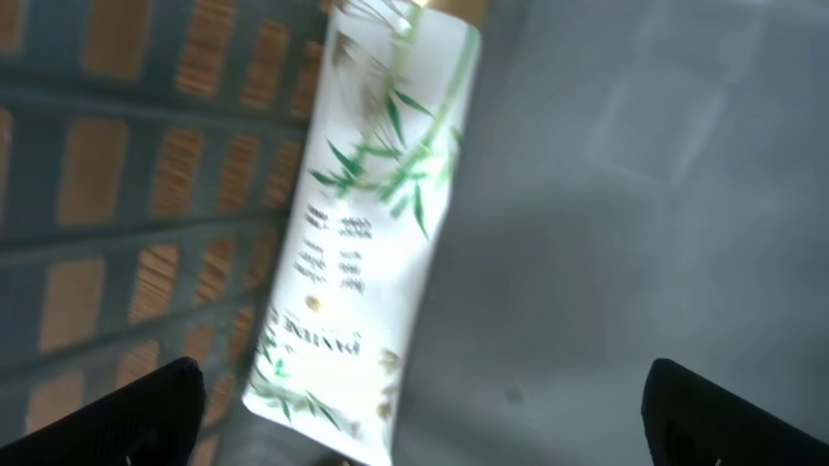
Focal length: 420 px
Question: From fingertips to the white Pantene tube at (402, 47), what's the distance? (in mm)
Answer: approx. 93 millimeters

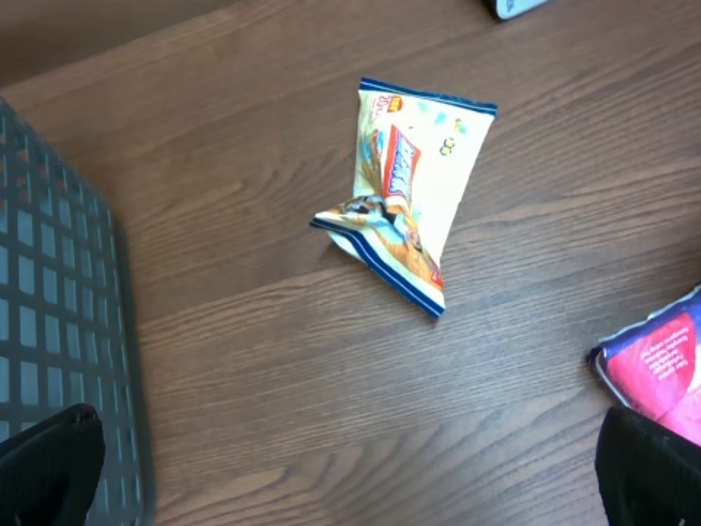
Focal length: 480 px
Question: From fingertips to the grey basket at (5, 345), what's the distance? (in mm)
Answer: approx. 264 millimeters

